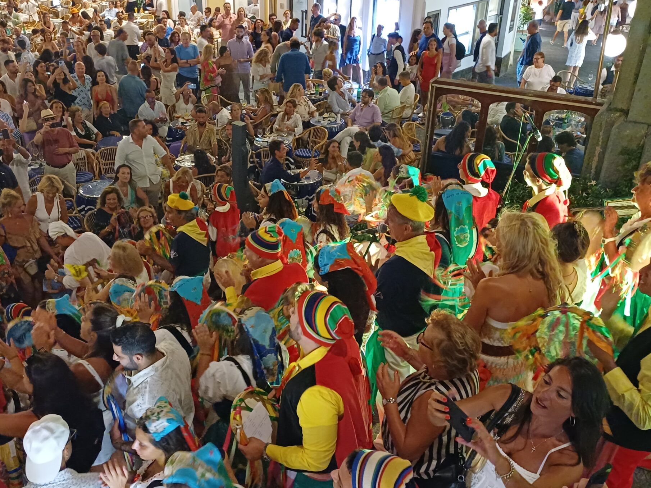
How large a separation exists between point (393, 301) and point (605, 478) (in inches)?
63.3

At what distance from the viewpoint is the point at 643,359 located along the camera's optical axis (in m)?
2.92

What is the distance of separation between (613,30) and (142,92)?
8.46 m

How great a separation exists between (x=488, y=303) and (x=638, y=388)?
0.84 meters

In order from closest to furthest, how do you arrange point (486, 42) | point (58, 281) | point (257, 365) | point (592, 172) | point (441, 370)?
1. point (441, 370)
2. point (257, 365)
3. point (58, 281)
4. point (592, 172)
5. point (486, 42)

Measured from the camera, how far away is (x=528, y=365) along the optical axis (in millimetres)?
3414

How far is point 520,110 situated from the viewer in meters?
7.67

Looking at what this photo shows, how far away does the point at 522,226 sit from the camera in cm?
348

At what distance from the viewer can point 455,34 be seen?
1500 cm

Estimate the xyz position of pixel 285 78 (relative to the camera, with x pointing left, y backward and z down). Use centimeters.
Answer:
(75, -1112, -302)

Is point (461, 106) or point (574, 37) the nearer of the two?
point (461, 106)

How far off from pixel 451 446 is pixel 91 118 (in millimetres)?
8509

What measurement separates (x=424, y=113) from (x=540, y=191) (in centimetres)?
378

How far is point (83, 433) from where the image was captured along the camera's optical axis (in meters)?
3.04

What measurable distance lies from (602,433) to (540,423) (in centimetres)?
35

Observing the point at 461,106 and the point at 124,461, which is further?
the point at 461,106

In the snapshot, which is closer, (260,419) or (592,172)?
(260,419)

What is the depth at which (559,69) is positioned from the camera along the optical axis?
50.9ft

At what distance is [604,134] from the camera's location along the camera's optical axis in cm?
790

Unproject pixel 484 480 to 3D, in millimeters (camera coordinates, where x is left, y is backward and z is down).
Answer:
(-617, -2382, 925)

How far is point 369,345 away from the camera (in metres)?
3.70

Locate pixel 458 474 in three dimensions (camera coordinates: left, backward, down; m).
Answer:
(-0.56, -2.58, 0.98)

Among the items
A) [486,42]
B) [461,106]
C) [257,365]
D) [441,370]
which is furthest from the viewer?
[486,42]
